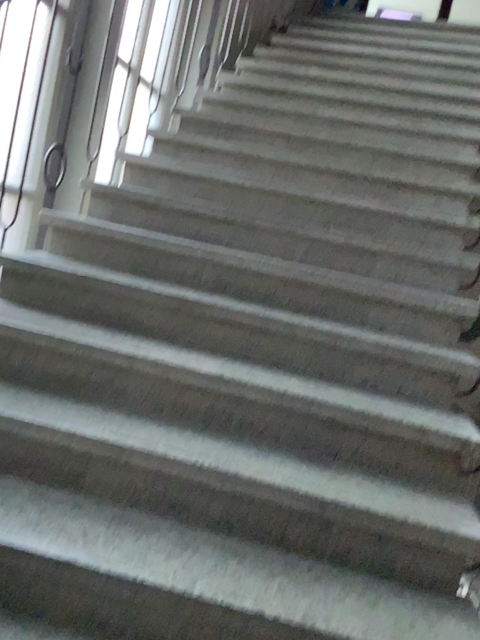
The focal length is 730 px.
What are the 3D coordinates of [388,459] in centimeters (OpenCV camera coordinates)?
(40, 38, 199)

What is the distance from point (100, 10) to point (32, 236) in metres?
1.05

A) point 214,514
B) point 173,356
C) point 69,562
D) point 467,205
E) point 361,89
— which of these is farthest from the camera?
point 361,89

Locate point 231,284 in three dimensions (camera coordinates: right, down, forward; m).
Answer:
(-0.03, -0.13, 2.60)

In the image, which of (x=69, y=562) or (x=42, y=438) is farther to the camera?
(x=42, y=438)

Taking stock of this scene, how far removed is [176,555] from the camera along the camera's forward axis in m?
1.61

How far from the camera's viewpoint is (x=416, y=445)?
2.01m

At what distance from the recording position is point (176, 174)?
338cm

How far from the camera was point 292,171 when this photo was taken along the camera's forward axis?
3.44 metres

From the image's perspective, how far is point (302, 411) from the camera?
203cm

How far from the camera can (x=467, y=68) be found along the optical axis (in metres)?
4.57

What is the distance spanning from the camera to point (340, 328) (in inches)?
94.4

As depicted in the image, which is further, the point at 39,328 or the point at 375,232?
the point at 375,232

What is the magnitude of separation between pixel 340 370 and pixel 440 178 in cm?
156

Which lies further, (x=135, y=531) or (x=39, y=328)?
(x=39, y=328)

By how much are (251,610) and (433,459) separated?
0.78 m

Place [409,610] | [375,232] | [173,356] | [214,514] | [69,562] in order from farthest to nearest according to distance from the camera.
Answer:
[375,232] > [173,356] > [214,514] > [409,610] > [69,562]

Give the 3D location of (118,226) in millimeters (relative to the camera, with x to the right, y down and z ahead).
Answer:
(-472, -363, 2796)

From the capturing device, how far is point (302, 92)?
14.3ft

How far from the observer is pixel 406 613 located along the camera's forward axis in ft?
5.19

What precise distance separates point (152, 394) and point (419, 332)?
98cm

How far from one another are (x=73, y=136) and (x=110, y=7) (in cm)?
58

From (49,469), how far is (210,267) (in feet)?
3.63
